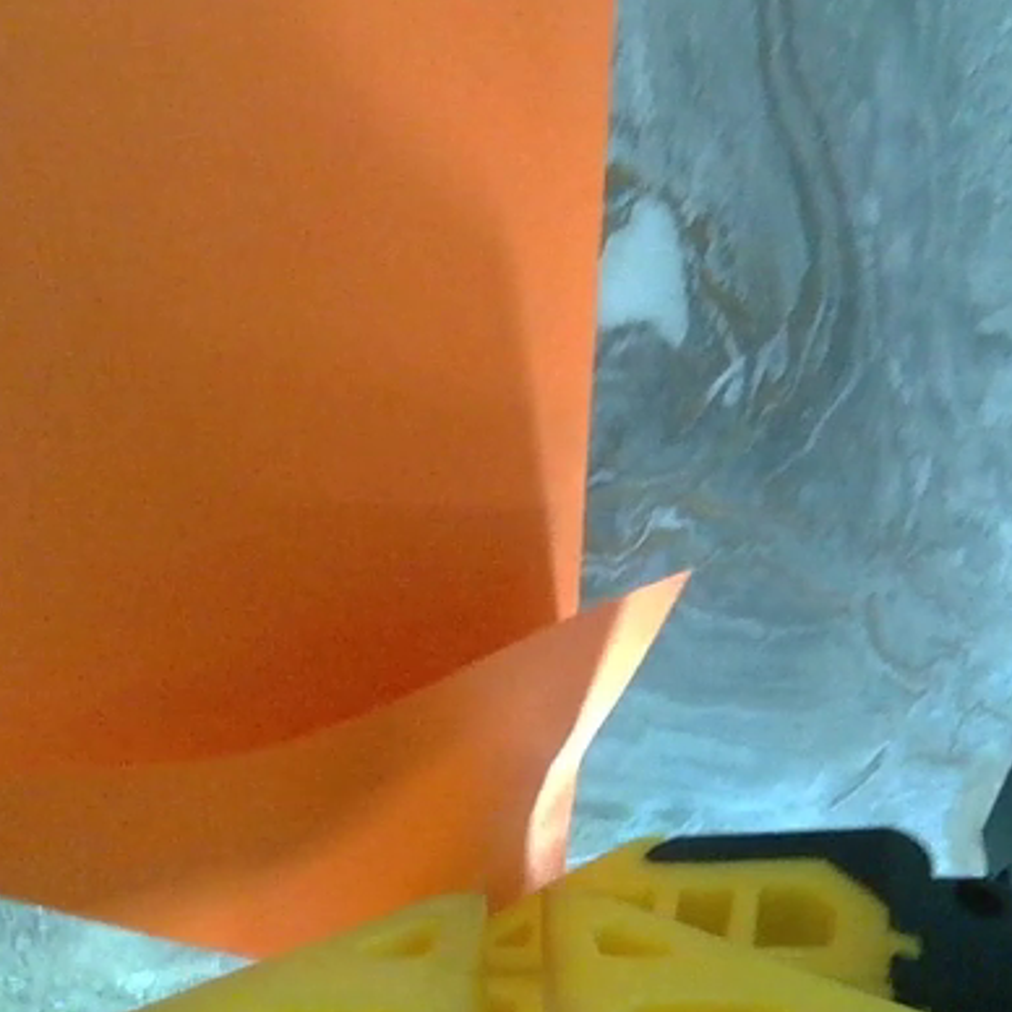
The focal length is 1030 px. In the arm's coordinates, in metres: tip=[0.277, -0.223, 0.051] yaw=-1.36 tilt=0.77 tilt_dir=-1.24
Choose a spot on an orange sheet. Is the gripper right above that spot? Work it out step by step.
Orange sheet: at (121, 288)
Where the gripper would land: (357, 835)
Error right in the picture: about -0.013 m
Error up in the picture: about 0.057 m
Picture right, in the arm's axes = (cos(yaw), sin(yaw)) = (cos(-1.36), sin(-1.36)) = (0.209, -0.978)
Picture up, in the arm's axes = (-sin(yaw), cos(yaw)) = (0.978, 0.209)
Move = error right * picture right + error up * picture up = -0.013 * (0.209, -0.978) + 0.057 * (0.978, 0.209) = (0.053, 0.025) m
Goal = tip + move = (0.277, -0.223) + (0.053, 0.025) = (0.330, -0.198) m
Length of the move = sqrt(0.053^2 + 0.025^2) = 0.059 m
Lined up (within 0.02 m)? 0.059 >= 0.02, so no
